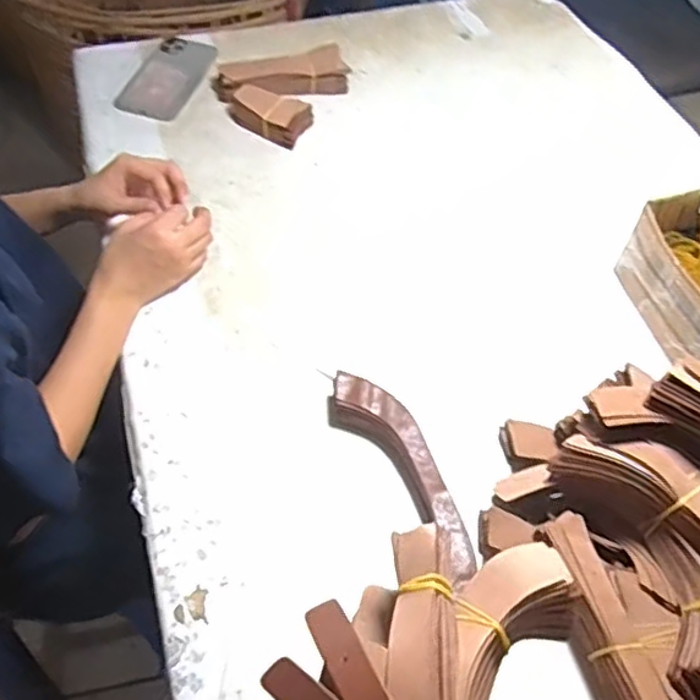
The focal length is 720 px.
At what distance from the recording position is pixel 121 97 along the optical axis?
3.126ft

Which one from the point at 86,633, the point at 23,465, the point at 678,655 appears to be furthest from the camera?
the point at 86,633

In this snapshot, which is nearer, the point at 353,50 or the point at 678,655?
the point at 678,655

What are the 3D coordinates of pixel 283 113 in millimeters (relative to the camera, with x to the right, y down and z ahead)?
(-83, -294, 897)

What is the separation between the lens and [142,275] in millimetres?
723

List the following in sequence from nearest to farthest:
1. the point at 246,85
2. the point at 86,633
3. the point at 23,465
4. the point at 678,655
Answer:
the point at 678,655 < the point at 23,465 < the point at 246,85 < the point at 86,633

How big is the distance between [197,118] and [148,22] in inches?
34.28

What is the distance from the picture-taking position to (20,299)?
0.62 meters

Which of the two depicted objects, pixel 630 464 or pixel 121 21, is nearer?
pixel 630 464

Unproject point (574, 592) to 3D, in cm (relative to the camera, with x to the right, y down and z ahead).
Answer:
(12.0, 12.9, 38.5)

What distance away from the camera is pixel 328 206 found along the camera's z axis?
86.5 cm

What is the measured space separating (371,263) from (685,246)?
0.34 m

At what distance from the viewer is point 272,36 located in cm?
101.9

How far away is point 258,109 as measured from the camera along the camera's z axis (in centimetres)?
89.9

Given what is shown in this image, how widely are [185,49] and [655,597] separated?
89.2 cm

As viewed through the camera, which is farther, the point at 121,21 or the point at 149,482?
the point at 121,21

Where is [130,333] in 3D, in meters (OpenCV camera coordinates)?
(-0.221, -0.017, 0.726)

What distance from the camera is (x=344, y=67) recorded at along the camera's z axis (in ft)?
3.14

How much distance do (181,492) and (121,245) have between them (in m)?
0.25

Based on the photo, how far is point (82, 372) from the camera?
0.69 meters

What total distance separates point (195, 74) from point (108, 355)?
46.4 centimetres

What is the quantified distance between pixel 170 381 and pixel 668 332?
49.3 centimetres

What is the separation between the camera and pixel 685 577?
1.713 ft
